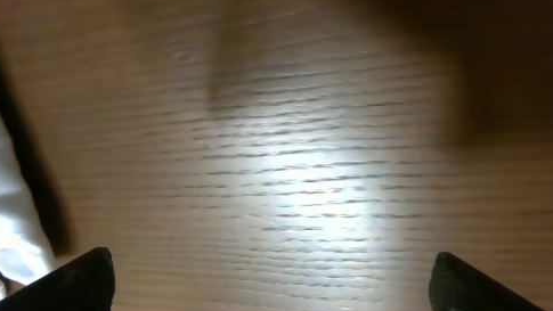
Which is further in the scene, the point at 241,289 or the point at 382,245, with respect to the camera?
the point at 241,289

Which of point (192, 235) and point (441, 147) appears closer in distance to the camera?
point (441, 147)

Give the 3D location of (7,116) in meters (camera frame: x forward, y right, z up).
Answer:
(0.145, -0.107, 0.016)

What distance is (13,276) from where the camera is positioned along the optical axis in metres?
0.18

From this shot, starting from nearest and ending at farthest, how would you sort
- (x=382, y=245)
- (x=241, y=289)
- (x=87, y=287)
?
(x=87, y=287) < (x=382, y=245) < (x=241, y=289)

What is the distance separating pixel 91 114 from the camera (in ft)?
0.45

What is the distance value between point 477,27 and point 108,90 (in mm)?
118

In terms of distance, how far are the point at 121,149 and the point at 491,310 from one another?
0.13 metres

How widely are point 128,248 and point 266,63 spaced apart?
0.11 m

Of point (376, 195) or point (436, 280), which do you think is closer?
point (436, 280)

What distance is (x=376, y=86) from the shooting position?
11.0 cm

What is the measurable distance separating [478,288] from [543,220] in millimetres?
60

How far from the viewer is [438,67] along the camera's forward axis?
104 millimetres

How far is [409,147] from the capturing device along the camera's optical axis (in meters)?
0.12

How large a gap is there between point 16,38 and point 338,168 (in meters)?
0.12

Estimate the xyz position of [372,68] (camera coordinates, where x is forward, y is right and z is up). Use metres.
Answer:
(0.108, 0.028, 0.026)

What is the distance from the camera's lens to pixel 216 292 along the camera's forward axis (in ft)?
0.55

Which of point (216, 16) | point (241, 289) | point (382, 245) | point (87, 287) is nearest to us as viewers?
point (87, 287)

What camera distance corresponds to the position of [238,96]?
0.12 metres

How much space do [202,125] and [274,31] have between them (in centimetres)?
4.2

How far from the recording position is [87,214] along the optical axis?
0.16 metres

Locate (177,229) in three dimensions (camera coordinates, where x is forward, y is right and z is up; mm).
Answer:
(154, -41, -31)

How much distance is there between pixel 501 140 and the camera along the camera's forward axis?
11.0 centimetres
